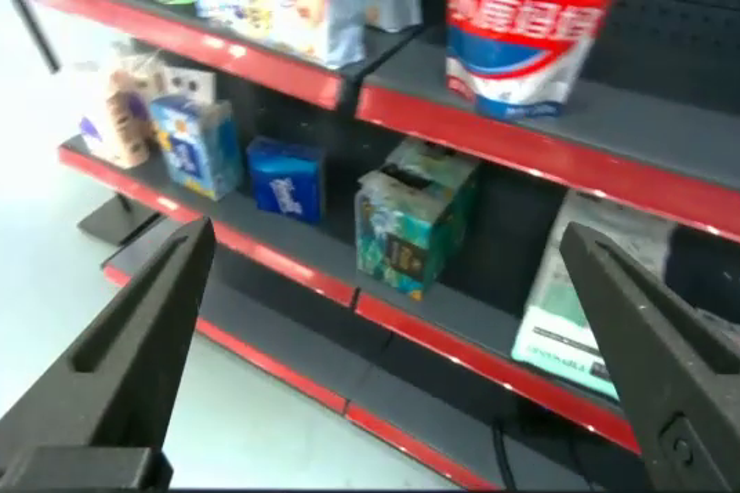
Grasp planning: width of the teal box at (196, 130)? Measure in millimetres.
154
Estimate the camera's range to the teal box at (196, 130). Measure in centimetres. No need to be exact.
81
